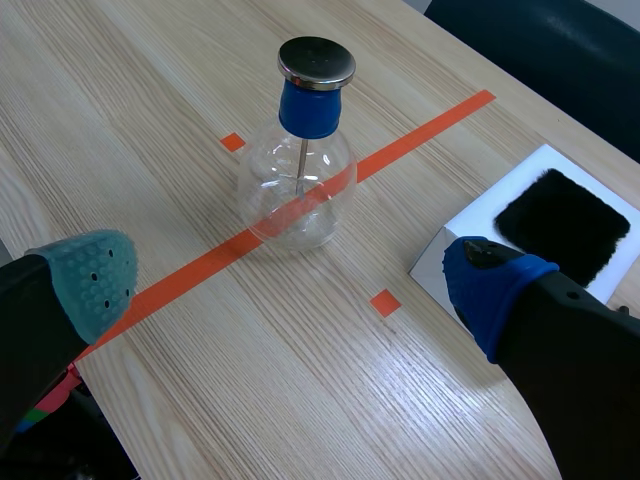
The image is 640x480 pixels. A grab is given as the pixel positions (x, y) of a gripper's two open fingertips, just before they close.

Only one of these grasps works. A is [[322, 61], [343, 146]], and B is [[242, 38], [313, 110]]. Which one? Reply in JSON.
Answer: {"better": "A", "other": "finger_hits_object"}

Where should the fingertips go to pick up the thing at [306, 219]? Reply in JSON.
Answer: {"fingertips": [[254, 75], [362, 132]]}

